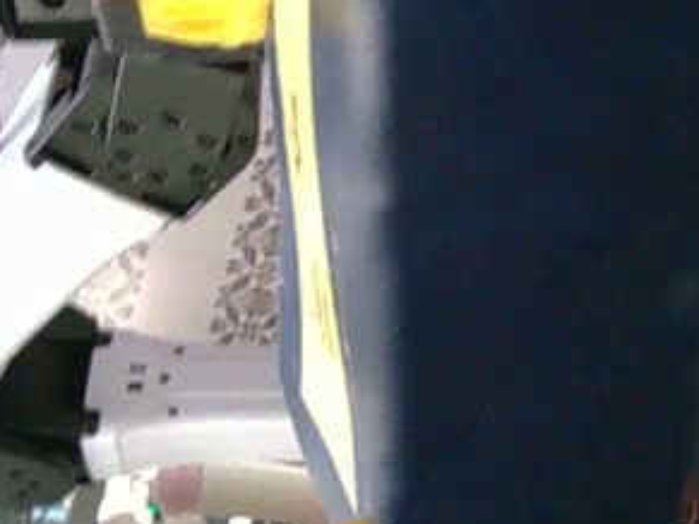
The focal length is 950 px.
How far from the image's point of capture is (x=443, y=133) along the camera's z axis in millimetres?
45

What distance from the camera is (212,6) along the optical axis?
135mm

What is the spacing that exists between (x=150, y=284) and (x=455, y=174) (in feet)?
2.391

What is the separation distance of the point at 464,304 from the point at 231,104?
9.52 inches

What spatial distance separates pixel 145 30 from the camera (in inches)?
5.60

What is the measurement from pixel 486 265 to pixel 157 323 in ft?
2.426

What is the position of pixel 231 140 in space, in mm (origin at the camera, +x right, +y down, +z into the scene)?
(-36, -38, 297)

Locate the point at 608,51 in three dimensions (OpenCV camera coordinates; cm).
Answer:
(1.2, -1.0, 4.3)

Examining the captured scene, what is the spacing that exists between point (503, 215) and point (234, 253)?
0.728 meters

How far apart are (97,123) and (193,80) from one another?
0.040 meters

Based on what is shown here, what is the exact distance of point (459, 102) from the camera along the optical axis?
0.044m

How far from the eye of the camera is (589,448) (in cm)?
5.0

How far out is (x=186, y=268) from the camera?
29.94 inches

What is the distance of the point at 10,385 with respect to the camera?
46.2cm

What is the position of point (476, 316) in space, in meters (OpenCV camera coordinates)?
(0.007, 0.003, 0.048)

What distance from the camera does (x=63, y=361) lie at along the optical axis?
1.576 feet

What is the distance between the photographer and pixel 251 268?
776 mm
